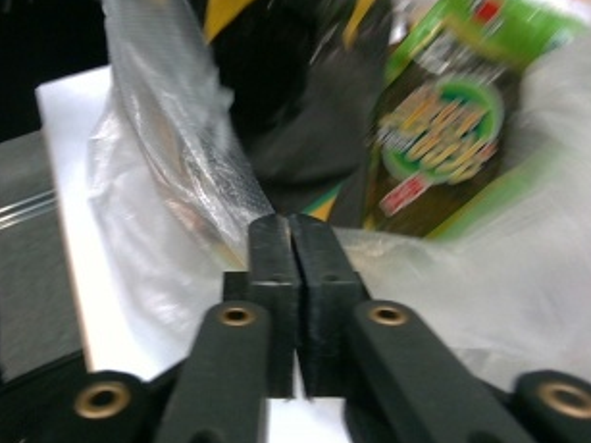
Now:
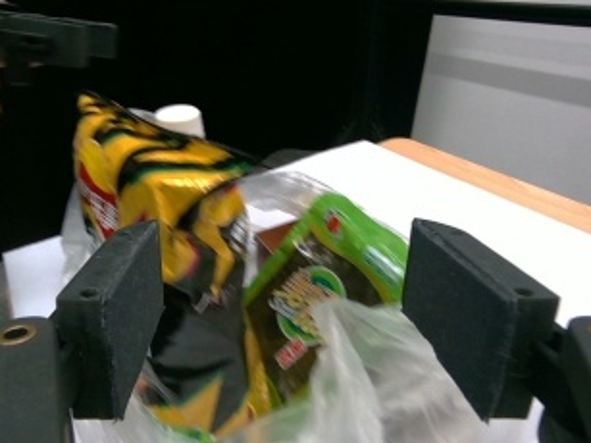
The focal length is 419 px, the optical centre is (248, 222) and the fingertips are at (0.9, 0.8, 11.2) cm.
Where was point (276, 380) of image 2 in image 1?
[381, 228]
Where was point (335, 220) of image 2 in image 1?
[490, 0]
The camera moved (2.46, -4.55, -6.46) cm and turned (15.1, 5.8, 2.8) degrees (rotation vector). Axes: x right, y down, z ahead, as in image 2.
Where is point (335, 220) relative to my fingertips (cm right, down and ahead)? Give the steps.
Same point in image 1: (490, 0)
Lens distortion: small
Without the rotation = (490, 0) rotated by (-15.1, -5.8, -2.8) degrees = (410, 125)
Shift in y = 125 - 220 = -95 px
Pixels from centre = 125 - 222 = -97 px
Depth = (focal length * move down - pixels from centre * move ahead) / shift = (419 * (-4.55) - (-97) * (-6.46)) / (-95) = (-1906.45 - 626.62) / (-95) = -2533.07 / (-95) = 26.7 cm
Right of the camera = (x - centre x) * depth / focal length = (335 - 248) * 26.7 / 419 = 5.5 cm
Down from the camera = (y - centre y) * depth / focal length = (220 - 222) * 26.7 / 419 = -0.1 cm
From the fingertips = (right, down, depth) - fingertips = (5.5, -0.1, 26.7) - (0.9, 0.8, 11.2) = (4.6, -0.9, 15.5) cm
Between the fingers? no
